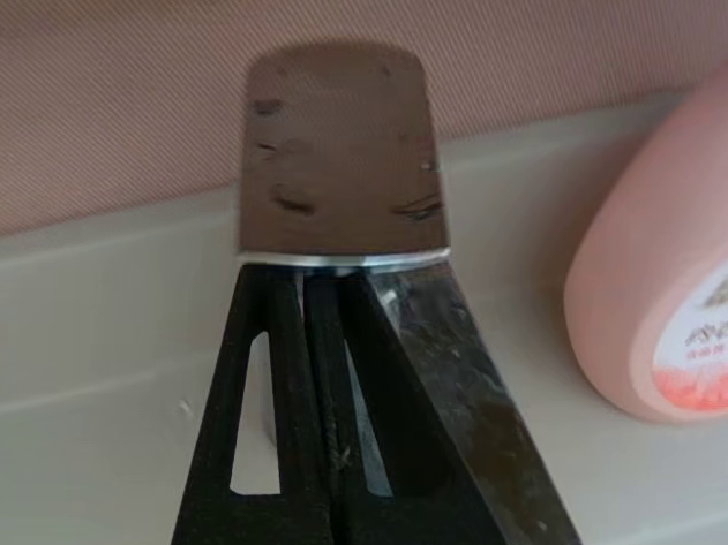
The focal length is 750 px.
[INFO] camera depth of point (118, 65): 7.9 inches
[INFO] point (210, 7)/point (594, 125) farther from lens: point (594, 125)
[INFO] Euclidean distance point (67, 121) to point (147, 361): 3.8 inches
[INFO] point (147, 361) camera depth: 10.5 inches
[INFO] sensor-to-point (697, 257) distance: 8.9 inches
